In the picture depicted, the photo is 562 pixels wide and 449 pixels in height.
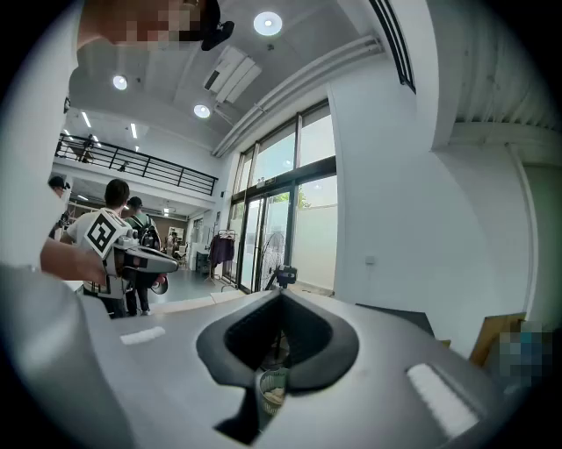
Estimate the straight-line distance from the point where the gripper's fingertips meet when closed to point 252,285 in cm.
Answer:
299.0

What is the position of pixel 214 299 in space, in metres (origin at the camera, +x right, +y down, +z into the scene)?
(-1.330, 1.510, 2.324)

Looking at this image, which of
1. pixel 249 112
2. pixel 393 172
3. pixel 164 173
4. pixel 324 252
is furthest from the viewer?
pixel 164 173

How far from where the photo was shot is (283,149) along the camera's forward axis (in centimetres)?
286.7

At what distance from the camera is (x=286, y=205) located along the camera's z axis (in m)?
2.493

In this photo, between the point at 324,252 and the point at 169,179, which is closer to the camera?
the point at 324,252

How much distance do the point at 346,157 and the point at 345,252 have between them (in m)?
1.170

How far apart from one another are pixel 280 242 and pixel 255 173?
7.142ft

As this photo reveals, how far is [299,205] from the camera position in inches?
91.18

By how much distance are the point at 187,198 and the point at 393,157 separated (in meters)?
5.088

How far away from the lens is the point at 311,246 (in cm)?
201.3

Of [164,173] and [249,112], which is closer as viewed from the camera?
[249,112]

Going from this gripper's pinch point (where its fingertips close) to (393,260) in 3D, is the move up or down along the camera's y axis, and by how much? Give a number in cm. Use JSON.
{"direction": "down", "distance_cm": 28.7}

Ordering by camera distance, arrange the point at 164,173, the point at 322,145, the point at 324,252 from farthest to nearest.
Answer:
the point at 164,173 > the point at 322,145 > the point at 324,252

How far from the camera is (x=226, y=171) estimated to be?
4.188 meters

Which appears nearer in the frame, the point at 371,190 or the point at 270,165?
the point at 371,190

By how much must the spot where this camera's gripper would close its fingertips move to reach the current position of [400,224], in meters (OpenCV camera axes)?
(1.142, -0.051, 0.906)

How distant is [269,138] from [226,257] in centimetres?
350.2

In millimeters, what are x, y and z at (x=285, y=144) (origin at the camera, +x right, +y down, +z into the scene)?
(117, -1884, 2841)

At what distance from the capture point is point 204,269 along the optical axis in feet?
12.019

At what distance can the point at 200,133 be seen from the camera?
3.885 m

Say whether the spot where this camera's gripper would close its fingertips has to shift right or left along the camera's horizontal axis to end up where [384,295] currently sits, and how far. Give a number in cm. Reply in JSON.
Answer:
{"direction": "right", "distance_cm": 99.8}

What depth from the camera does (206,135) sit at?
4.049m

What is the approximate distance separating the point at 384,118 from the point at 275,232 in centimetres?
248.8

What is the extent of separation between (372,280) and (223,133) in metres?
6.022

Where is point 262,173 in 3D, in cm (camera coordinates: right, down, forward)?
(-45.1, -130.7, 323.6)

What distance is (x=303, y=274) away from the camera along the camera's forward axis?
2.017 metres
